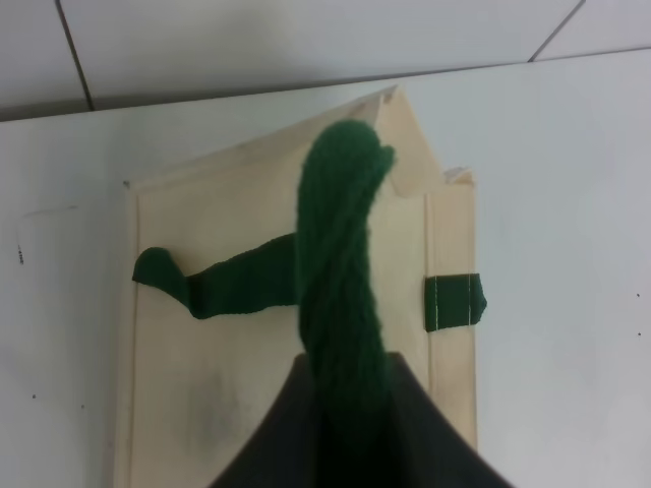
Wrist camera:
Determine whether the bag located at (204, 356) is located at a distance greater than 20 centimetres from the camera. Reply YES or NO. YES
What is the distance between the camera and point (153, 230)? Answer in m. Roughly 0.476 metres from the viewpoint.
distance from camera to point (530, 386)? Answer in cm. Estimated at 51.4 centimetres.
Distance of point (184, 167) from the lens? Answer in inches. About 19.1 inches.
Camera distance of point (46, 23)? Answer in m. 0.415 metres, roughly.
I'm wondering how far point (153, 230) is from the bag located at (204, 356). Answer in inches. Roughly 4.3 inches in a straight line.
